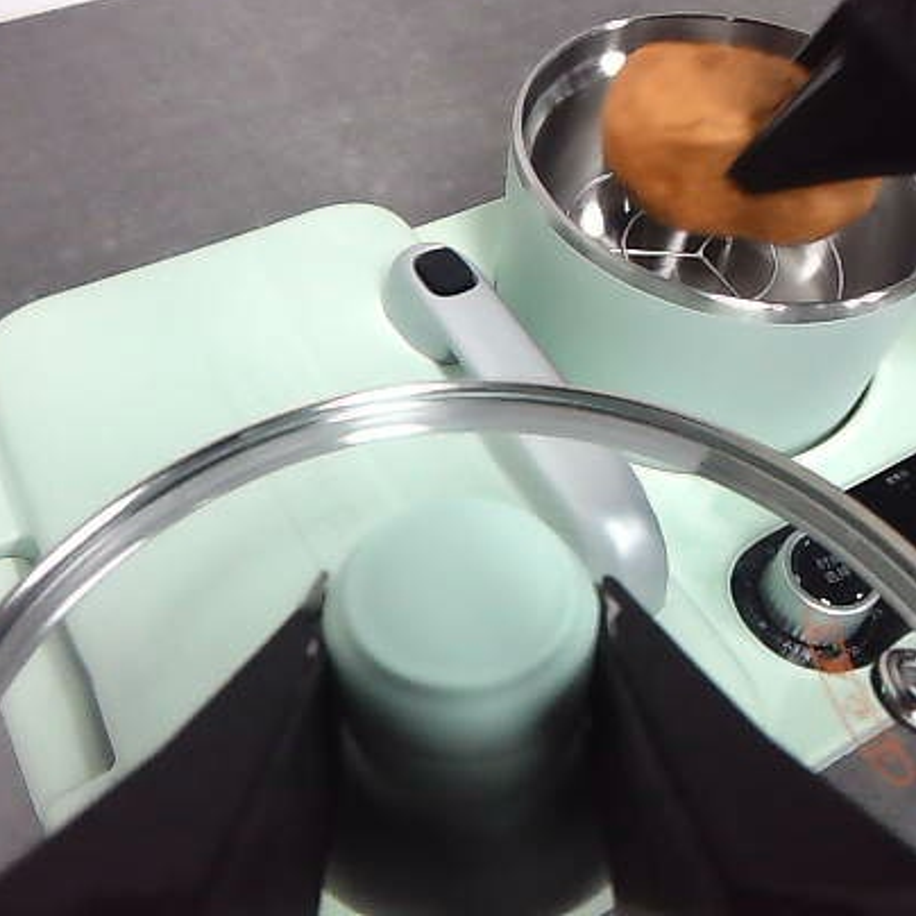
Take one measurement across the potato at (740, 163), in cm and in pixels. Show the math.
Actual size ≈ 6.8 cm
Edge pixels: (731, 239), (754, 48)
Apparent size = √((754 − 731)² + (239 − 48)²) = 192 px
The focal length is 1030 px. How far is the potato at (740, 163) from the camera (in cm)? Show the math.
Distance from the camera = focal length × actual size / apparent size = 1030 × 6.8 / 192 = 36.5 cm
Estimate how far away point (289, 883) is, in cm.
9.0
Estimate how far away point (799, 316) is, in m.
0.314
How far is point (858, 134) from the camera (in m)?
0.313
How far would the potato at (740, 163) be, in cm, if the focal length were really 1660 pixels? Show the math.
Distance from the camera = focal length × actual size / apparent size = 1660 × 6.8 / 192 = 58.8 cm
